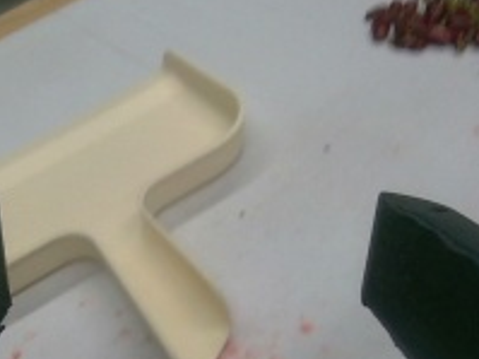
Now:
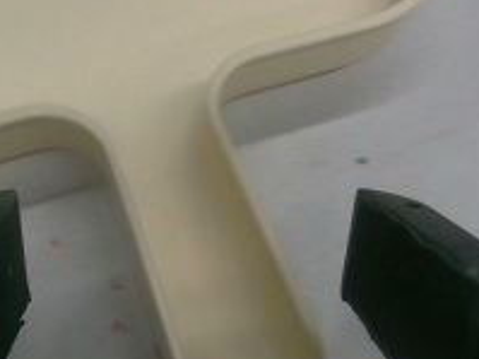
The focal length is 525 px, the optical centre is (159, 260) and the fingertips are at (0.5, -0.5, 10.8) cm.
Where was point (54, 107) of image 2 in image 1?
[67, 230]
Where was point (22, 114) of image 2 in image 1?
[53, 237]
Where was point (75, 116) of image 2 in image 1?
[79, 232]
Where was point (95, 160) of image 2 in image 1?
[93, 255]
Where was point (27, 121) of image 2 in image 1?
[56, 241]
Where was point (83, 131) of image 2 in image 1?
[83, 239]
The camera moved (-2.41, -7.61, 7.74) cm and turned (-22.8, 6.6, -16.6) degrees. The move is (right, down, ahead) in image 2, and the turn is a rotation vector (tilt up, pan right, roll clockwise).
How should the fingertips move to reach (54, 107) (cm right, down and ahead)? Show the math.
In image 1: (67, 230)
Lens distortion: small
Corrected for the turn = (67, 230) rotated by (22.8, -6.6, 16.6) degrees = (36, -39)
Shift in y = -39 - 107 = -146 px
Pixels from centre = -39 - 260 = -299 px
Depth = (focal length × move down - pixels from centre × move ahead) / shift = (525 × (-7.61) - (-299) × 7.74) / (-146) = (-3995.25 - (-2314.26)) / (-146) = -1680.99 / (-146) = 11.5 cm
Right of the camera = (x - centre x) × depth / focal length = (54 - 159) × 11.5 / 525 = -2.3 cm
Down from the camera = (y - centre y) × depth / focal length = (107 - 260) × 11.5 / 525 = -3.4 cm
Offset = (right, down, depth) - fingertips = (-2.3, -3.4, 11.5) - (0.5, -0.5, 10.8) = (-2.8, -2.9, 0.7) cm
Between the fingers? no
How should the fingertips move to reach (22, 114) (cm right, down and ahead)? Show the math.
In image 1: (53, 237)
Lens distortion: small
Corrected for the turn = (53, 237) rotated by (22.8, -6.6, 16.6) degrees = (18, -36)
Shift in y = -36 - 114 = -150 px
Pixels from centre = -36 - 260 = -296 px
Depth = (focal length × move down - pixels from centre × move ahead) / shift = (525 × (-7.61) - (-296) × 7.74) / (-150) = (-3995.25 - (-2291.04)) / (-150) = -1704.21 / (-150) = 11.4 cm
Right of the camera = (x - centre x) × depth / focal length = (22 - 159) × 11.4 / 525 = -3.0 cm
Down from the camera = (y - centre y) × depth / focal length = (114 - 260) × 11.4 / 525 = -3.2 cm
Offset = (right, down, depth) - fingertips = (-3.0, -3.2, 11.4) - (0.5, -0.5, 10.8) = (-3.5, -2.7, 0.6) cm
Between the fingers? no
